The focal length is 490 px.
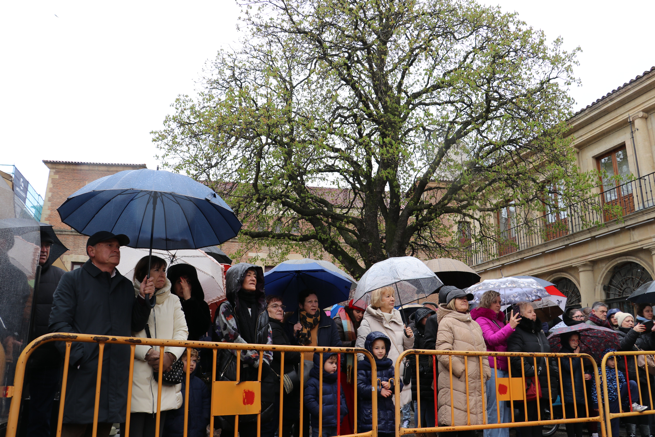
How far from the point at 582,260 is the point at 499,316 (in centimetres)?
1439

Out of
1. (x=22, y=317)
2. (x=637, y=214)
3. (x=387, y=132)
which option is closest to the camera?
(x=22, y=317)

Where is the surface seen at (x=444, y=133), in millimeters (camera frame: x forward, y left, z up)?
(13500, -3221, 2326)

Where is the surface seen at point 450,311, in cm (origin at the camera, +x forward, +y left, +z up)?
(564, -141, -107)

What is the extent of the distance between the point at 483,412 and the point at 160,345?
3375 mm

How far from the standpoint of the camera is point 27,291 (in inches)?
150

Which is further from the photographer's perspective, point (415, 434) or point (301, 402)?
point (415, 434)

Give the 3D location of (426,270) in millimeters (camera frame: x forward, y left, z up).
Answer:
(6297, -1265, -671)

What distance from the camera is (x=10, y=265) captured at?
3.33 m

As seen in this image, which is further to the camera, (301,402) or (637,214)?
(637,214)

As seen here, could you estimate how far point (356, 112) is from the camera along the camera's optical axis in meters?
14.4

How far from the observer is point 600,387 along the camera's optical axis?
547cm

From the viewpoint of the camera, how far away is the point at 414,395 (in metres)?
6.86

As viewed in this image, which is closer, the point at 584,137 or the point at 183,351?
the point at 183,351

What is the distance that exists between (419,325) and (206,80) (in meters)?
10.5

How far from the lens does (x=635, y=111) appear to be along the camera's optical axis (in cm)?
1767

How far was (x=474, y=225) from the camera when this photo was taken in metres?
15.3

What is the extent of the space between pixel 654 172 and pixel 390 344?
601 inches

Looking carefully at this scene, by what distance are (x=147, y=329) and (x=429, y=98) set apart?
12.2 m

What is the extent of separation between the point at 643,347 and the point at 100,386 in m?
7.43

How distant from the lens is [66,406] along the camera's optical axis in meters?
3.34

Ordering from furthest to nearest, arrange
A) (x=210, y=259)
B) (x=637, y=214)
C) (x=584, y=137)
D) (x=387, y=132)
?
(x=584, y=137)
(x=637, y=214)
(x=387, y=132)
(x=210, y=259)

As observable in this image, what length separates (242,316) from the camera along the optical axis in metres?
4.67
